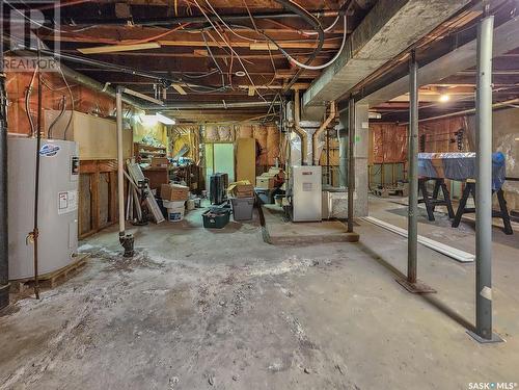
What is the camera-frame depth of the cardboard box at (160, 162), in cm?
575.8
